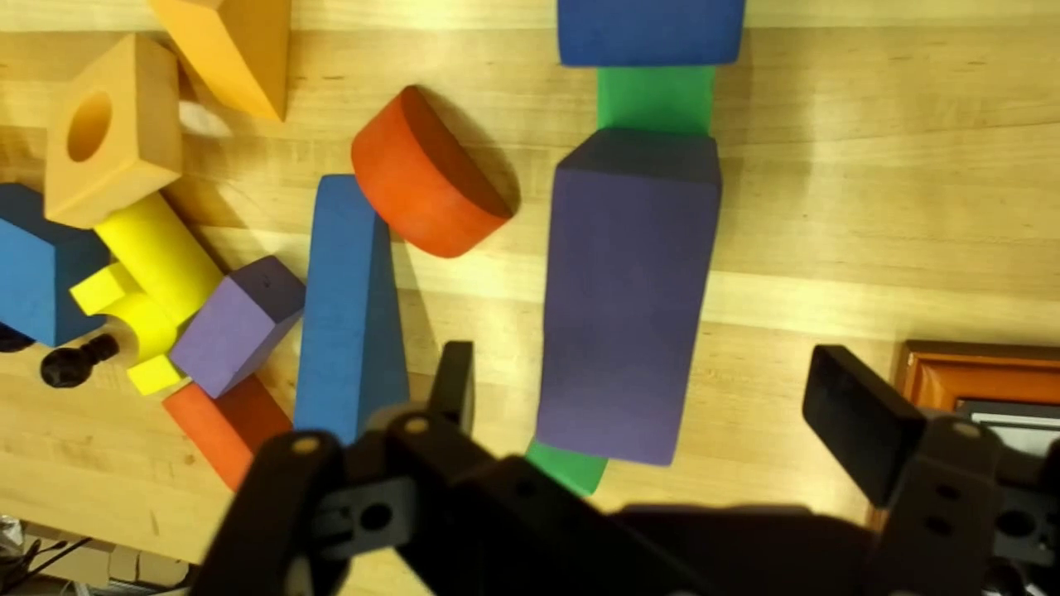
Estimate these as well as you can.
distance camera the blue wedge near (353, 307)
In millimeters, please. Tell me briefly. Answer: Estimated at 306 millimetres.
Who is nearer to the camera, the red half-round block near (431, 179) or the purple block near (626, 307)? Answer in a sentence. Answer: That would be the purple block.
Teleop here, how wide is the red half-round block near (431, 179) so I can set the jaws? In millimeters, please. Answer in a sentence. Answer: It's about 52 millimetres across.
Can you estimate how long the red half-round block near (431, 179) is? In millimeters, please. Tell me briefly. Answer: Maybe 75 millimetres.
Of the chessboard near (993, 376) and the blue block near (650, 32), which is a longer way from the camera? Answer in a sentence. Answer: It's the chessboard.
Estimate the distance that separates the blue block near (650, 32) and the blue wedge near (353, 307). In millimeters, please. Tell me briefly. Answer: Roughly 226 millimetres in a straight line.
